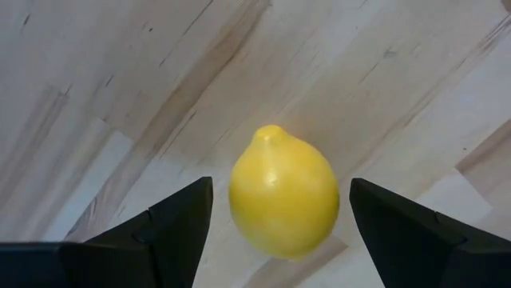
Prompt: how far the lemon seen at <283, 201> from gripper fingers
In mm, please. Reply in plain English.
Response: Straight-line range from the fingertips to the lemon seen at <283, 201>: 22 mm.

